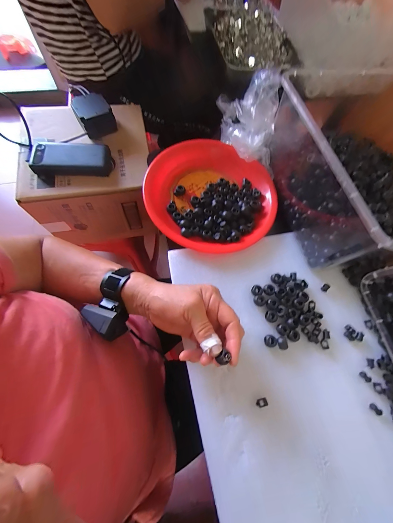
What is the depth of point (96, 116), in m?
0.469
